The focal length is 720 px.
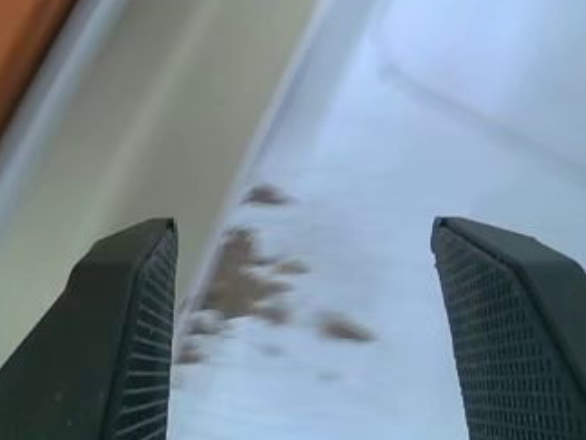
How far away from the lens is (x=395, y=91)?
0.581 feet

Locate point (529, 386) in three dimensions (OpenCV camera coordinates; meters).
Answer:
(0.023, 0.016, 0.073)

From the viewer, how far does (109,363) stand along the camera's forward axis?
66 millimetres

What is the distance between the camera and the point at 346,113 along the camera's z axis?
17.3 centimetres

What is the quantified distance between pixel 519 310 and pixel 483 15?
129 mm

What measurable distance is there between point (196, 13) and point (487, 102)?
0.077 metres

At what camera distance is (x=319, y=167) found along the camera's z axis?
17.0 cm

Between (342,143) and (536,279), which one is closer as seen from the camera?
(536,279)

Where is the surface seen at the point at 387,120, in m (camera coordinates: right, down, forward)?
(0.023, -0.024, 0.176)

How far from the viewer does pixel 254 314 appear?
16.3cm

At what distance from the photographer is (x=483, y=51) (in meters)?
0.185

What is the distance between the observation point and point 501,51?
186 millimetres

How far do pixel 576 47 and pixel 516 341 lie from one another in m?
0.139

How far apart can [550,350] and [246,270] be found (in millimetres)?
101

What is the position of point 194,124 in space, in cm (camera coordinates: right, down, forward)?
(-2.2, -2.2, 15.9)

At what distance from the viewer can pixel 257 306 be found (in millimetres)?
163

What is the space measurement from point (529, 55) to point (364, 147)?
0.173ft

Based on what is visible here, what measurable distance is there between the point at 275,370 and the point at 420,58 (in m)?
0.084

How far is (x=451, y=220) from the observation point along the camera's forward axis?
0.099m
